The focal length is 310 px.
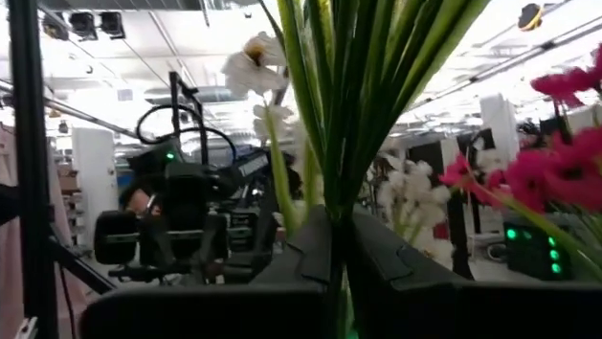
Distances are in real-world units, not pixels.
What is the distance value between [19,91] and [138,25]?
3.481 meters

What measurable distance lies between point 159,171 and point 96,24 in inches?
136.32

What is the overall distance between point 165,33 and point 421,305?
13.774 ft

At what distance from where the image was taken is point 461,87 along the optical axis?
179.70 inches

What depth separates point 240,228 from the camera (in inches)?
16.42

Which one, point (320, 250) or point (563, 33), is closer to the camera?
point (320, 250)

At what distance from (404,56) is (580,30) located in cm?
491.4

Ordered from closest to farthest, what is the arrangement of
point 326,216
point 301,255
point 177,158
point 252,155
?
1. point 301,255
2. point 326,216
3. point 177,158
4. point 252,155

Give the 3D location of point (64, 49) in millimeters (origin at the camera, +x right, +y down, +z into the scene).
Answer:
(-2961, -1504, 3851)

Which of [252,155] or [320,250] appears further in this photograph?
[252,155]

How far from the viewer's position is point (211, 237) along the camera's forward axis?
360 millimetres

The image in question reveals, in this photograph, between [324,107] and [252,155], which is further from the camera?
[252,155]

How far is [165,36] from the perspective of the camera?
3.624m

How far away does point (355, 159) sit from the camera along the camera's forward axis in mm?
95

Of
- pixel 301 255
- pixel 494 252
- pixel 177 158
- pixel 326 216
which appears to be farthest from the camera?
pixel 494 252

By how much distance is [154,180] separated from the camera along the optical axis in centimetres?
40.6

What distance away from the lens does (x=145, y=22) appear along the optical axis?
3367 mm

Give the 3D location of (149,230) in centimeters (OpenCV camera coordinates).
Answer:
(-17.0, 6.8, 34.9)

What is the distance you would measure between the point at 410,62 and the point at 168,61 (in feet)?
15.544

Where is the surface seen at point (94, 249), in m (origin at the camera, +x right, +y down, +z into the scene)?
(-0.233, 0.090, 0.348)

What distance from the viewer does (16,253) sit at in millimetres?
2330

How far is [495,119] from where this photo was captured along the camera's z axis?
13.117ft
